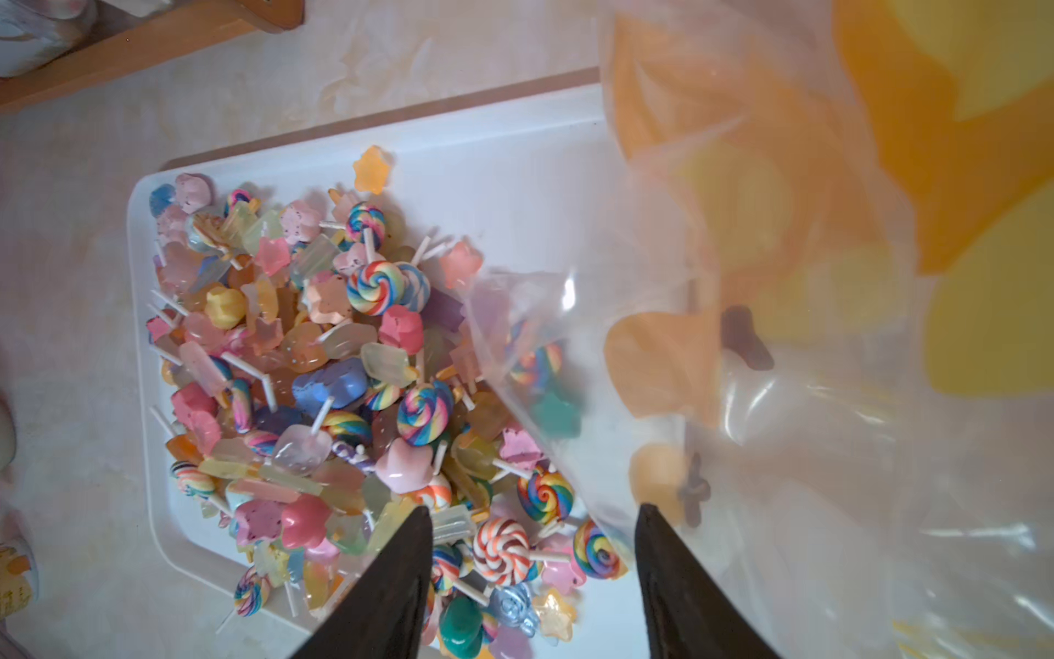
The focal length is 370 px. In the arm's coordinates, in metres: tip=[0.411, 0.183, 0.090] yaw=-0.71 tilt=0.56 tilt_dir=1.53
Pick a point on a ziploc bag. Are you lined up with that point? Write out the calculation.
Ziploc bag: at (792, 348)
Where the gripper would land: (588, 440)
Offset right in the picture ≈ 0.071 m
Offset up in the picture ≈ 0.040 m
Picture right, in the arm's axes = (cos(yaw), sin(yaw)) = (cos(-0.71), sin(-0.71)) = (0.758, -0.652)
Picture up, in the arm's axes = (-sin(yaw), cos(yaw)) = (0.652, 0.758)
Move = offset right · picture right + offset up · picture up = 0.071 · (0.758, -0.652) + 0.040 · (0.652, 0.758) = (0.080, -0.016) m
Target = tip + move = (0.411, 0.183) + (0.080, -0.016) = (0.491, 0.167) m
Distance to move = √(0.080² + (-0.016)²) = 0.082 m
Lined up (within 0.02 m)? 0.082 ≥ 0.02, so no
